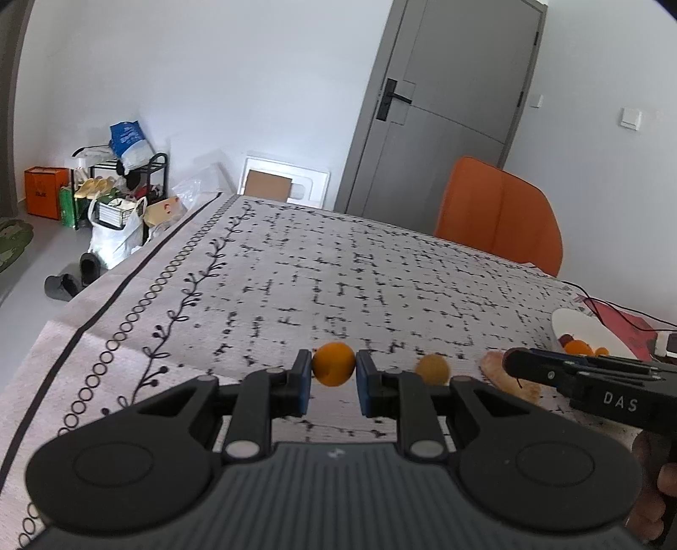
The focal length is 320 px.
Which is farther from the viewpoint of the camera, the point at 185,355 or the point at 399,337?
the point at 399,337

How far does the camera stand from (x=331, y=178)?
1637 millimetres

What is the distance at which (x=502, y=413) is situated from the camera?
0.076m

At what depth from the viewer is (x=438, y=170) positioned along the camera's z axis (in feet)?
5.261

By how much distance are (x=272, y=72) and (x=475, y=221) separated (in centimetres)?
127.9

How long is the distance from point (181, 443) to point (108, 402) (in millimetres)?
137

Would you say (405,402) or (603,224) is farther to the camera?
(603,224)

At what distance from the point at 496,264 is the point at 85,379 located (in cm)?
57.7

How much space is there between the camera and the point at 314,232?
1.344 feet

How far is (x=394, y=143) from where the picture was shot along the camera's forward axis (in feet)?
5.019

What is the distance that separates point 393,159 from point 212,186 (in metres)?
0.944

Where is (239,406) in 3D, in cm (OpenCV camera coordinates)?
(-2.6, 3.3, 7.6)

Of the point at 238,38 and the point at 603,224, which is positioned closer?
the point at 603,224

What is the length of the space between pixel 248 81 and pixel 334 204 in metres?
0.832

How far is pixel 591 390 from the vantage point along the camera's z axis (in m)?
0.112

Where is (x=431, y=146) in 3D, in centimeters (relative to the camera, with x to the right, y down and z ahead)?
(51.3, -73.7, 153.1)

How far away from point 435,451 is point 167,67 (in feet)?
6.374

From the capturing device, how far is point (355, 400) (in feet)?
0.662

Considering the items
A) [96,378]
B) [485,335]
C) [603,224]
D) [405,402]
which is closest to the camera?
[405,402]

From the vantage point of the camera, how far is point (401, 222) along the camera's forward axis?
69.43 inches

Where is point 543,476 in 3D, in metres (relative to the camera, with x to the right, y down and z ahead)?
(0.041, 0.038, 0.043)

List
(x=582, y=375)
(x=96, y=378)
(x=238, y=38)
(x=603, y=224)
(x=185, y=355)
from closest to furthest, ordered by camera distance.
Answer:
(x=582, y=375) → (x=96, y=378) → (x=185, y=355) → (x=603, y=224) → (x=238, y=38)

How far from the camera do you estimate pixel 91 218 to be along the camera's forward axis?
1.199 metres
